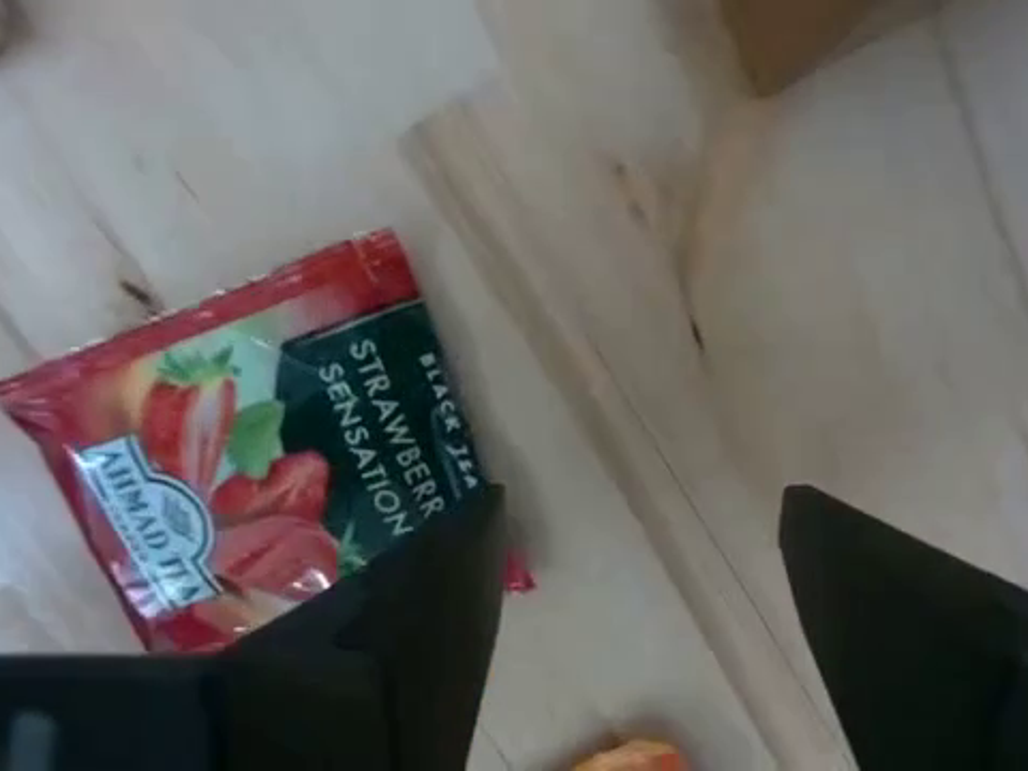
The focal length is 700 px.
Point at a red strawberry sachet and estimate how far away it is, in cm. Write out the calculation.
Position in the image: (249, 431)
Opposite edges: (81, 525), (447, 377)
Apparent size = sqrt((447 - 81)**2 + (525 - 377)**2) = 395 px
True size ~ 6.8 cm
Depth = focal length * true size / apparent size = 700 * 6.8 / 395 = 12.1 cm
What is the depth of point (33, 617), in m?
0.135
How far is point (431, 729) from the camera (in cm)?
7.1
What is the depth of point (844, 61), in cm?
10.1
